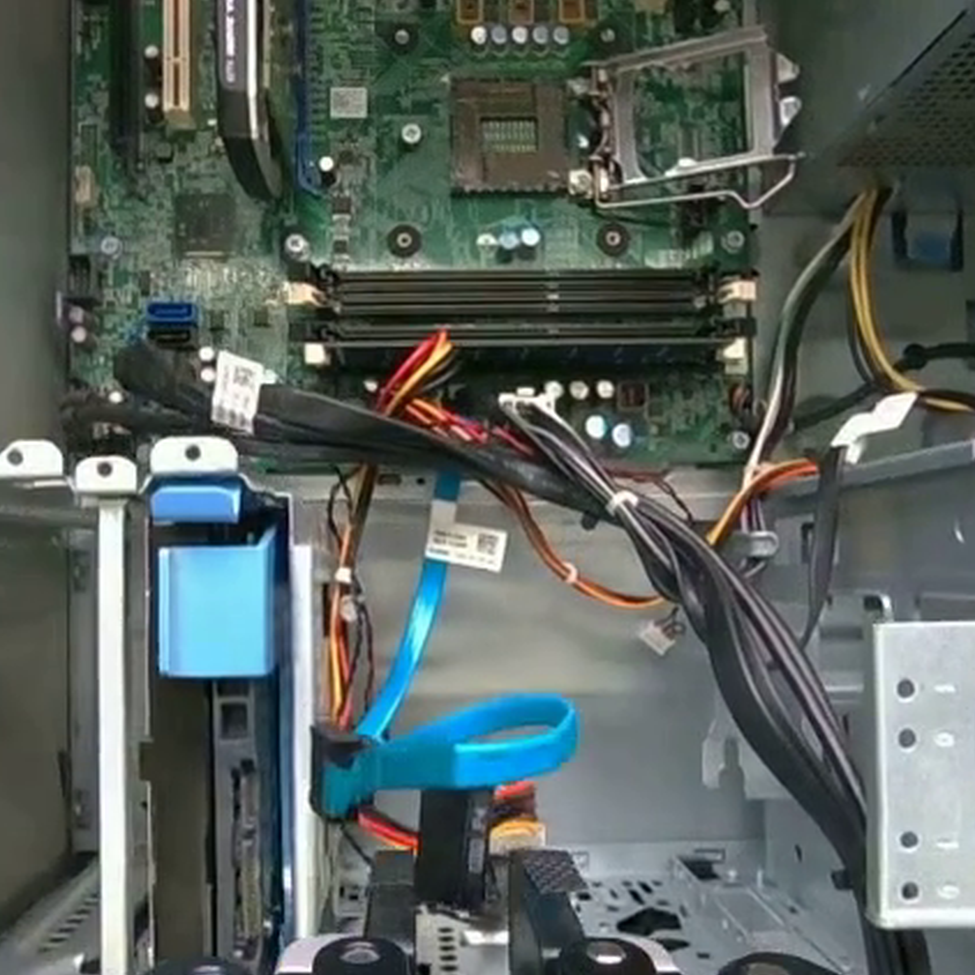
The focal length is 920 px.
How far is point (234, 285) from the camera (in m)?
0.328
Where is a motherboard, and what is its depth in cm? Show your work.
Location: (338, 172)
Endpoints: (72, 221), (747, 221)
Span in pixels = 747 − 72 = 675 px
Physical span ≈ 24.2 cm
Distance from the camera = focal length × physical span / span in pixels = 920 × 24.2 / 675 = 33.0 cm
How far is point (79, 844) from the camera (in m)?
0.334
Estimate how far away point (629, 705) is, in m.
0.342
